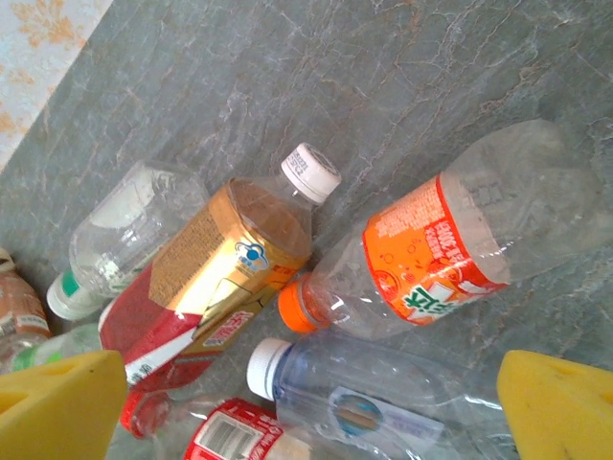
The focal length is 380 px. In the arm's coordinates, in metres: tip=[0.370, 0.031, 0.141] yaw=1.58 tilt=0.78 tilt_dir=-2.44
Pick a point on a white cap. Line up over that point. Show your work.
White cap: at (316, 177)
Going straight down, the gripper lands at: (412, 326)
Error right in the picture ~ -0.043 m
Error up in the picture ~ 0.070 m
Picture right, in the arm's axes = (cos(yaw), sin(yaw)) = (cos(1.58), sin(1.58)) = (-0.009, 1.000)
Picture up, in the arm's axes = (-sin(yaw), cos(yaw)) = (-1.000, -0.009)
Move = error right * picture right + error up * picture up = -0.043 * (-0.009, 1.000) + 0.070 * (-1.000, -0.009) = (-0.070, -0.044) m
Goal = tip + move = (0.370, 0.031) + (-0.070, -0.044) = (0.300, -0.013) m
Distance to move = sqrt((-0.070)**2 + (-0.044)**2) = 0.083 m
Lined up to begin with (within 0.02 m)? 0.083 >= 0.02, so no
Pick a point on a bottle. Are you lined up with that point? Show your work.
Bottle: at (515, 206)
Going straight down, the gripper lands at: (412, 326)
Error right in the picture ~ 0.044 m
Error up in the picture ~ 0.047 m
Picture right, in the arm's axes = (cos(yaw), sin(yaw)) = (cos(1.58), sin(1.58)) = (-0.009, 1.000)
Picture up, in the arm's axes = (-sin(yaw), cos(yaw)) = (-1.000, -0.009)
Move = error right * picture right + error up * picture up = 0.044 * (-0.009, 1.000) + 0.047 * (-1.000, -0.009) = (-0.047, 0.044) m
Goal = tip + move = (0.370, 0.031) + (-0.047, 0.044) = (0.323, 0.075) m
Distance to move = sqrt((-0.047)**2 + 0.044**2) = 0.064 m
Lined up (within 0.02 m)? 0.064 >= 0.02, so no
